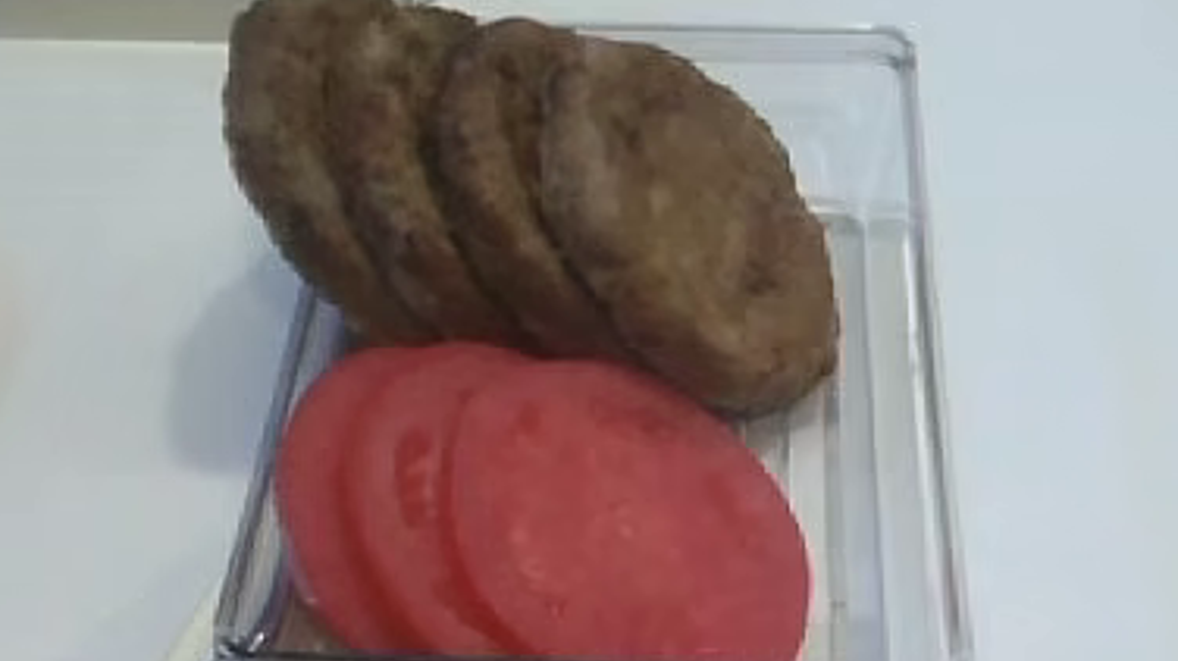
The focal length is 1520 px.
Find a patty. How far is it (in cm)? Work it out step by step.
Location: (675, 208)
Endpoints: (568, 55), (807, 388)
Span in the image = √((807 − 568)² + (388 − 55)²) = 410 px
True span ≈ 9.0 cm
Depth = focal length × true span / span in the image = 1520 × 9.0 / 410 = 33.4 cm
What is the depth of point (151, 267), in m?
0.398
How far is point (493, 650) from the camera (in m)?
0.277
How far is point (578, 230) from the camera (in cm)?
31.8
